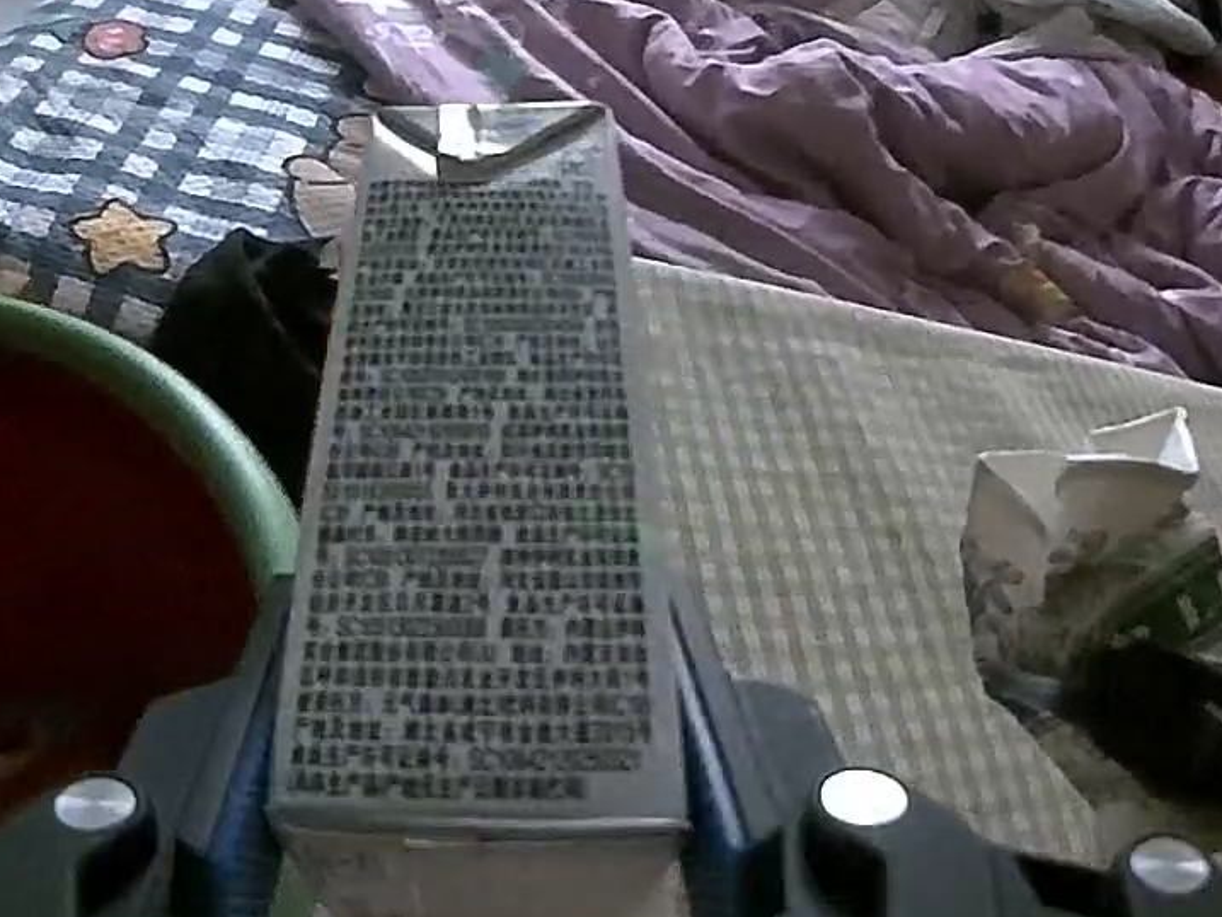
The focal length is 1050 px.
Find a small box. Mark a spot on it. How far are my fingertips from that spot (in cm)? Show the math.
Where the fingertips would meet: pixel (482, 615), depth: about 13.1 cm
Small box: pixel (476, 743), depth: about 8.5 cm
Ahead = object depth - fingertip depth = 8.5 - 13.1 = -4.6 cm
Right of the fingertips: about 0.0 cm
Down from the fingertips: about -0.1 cm
Total distance = sqrt(ahead^2 + right^2 + down^2) = sqrt((-4.6)^2 + 0.0^2 + (-0.1)^2) = 4.6 cm
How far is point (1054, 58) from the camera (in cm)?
122.3
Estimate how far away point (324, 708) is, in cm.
8.8
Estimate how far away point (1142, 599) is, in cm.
13.8
